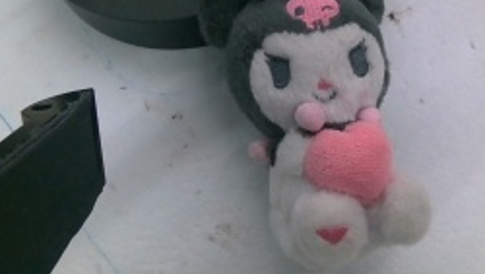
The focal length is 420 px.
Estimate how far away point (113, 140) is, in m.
0.192
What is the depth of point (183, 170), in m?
0.186
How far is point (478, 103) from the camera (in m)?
0.189
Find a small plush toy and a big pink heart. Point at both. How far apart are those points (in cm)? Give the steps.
Small plush toy: at (291, 20), depth ≈ 14.7 cm
Big pink heart: at (346, 166), depth ≈ 12.8 cm
Difference across the image ≈ 4.9 cm
Depth difference = 14.7 − 12.8 = 1.9 cm
Total distance = √(difference across the image² + depth difference²) = √(4.9² + 1.9²) = 5.3 cm
